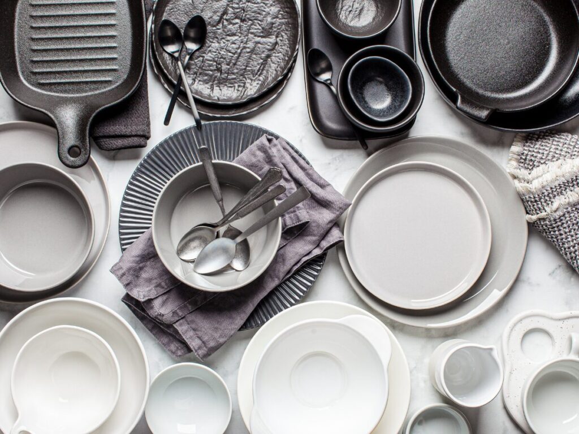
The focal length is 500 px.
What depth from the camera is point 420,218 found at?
864 millimetres

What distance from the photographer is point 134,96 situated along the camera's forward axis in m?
0.85

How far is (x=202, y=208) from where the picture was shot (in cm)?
82

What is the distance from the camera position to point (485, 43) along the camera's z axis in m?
0.89

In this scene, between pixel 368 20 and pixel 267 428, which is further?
pixel 368 20

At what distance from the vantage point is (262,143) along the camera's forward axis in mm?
808

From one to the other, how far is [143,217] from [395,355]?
18.2 inches

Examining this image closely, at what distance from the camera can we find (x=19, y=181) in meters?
0.82

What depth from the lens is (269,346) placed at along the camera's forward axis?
2.40 ft

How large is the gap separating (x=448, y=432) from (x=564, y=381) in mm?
214

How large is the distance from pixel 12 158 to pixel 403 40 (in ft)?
2.28

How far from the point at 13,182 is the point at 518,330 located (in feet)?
2.91

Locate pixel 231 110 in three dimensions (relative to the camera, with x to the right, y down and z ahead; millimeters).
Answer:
(-100, -183, 859)

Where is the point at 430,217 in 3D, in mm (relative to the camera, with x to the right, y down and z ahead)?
(244, 0, 863)

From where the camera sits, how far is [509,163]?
0.87 meters

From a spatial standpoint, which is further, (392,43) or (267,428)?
(392,43)

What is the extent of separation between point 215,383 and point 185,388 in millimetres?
54

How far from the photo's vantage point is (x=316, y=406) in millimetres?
792

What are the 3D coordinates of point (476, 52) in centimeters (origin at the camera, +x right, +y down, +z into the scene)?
(33, -29, 88)

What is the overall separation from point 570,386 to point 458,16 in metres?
0.67
